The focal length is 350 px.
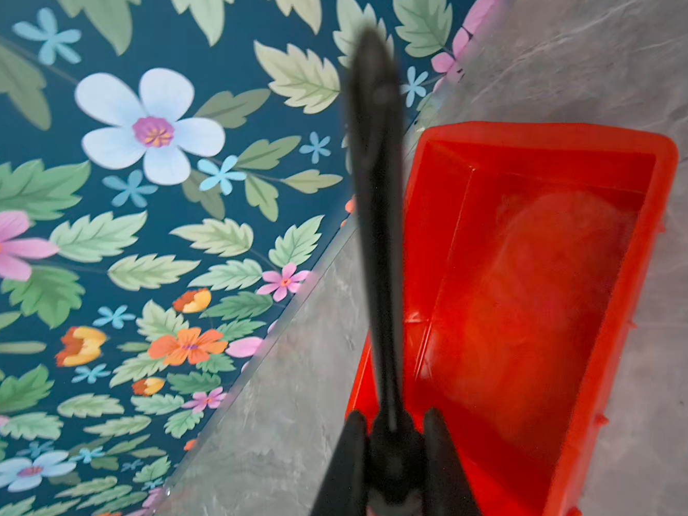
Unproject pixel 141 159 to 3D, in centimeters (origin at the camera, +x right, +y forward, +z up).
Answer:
(-14.8, 27.5, 7.0)

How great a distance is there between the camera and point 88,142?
10.11 inches

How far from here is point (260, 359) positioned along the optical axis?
1.593 feet

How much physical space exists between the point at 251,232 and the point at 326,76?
163 mm

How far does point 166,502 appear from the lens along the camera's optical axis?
645mm

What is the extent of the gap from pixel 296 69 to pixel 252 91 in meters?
0.036

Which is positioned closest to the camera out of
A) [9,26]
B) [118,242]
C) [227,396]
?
[9,26]

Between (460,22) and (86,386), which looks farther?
(86,386)

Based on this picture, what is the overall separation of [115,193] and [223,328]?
21.1 cm

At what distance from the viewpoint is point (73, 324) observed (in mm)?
373

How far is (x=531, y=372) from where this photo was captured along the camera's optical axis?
0.199 meters

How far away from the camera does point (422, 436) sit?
81 millimetres

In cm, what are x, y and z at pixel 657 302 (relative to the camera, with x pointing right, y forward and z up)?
(15.7, 15.7, -2.1)

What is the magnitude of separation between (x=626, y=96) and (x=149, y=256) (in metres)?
0.386

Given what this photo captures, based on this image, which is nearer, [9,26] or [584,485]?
[584,485]

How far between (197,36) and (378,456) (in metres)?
0.251

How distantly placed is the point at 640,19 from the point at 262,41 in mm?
238

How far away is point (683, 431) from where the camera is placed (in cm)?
14.7

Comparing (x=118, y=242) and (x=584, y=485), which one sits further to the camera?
(x=118, y=242)

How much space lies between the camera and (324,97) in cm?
28.1

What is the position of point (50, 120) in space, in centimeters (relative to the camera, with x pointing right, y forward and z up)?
(-18.4, 24.1, 8.3)

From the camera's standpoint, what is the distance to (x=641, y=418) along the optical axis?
0.523 feet

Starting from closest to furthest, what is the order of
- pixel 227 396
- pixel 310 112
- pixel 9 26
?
1. pixel 9 26
2. pixel 310 112
3. pixel 227 396
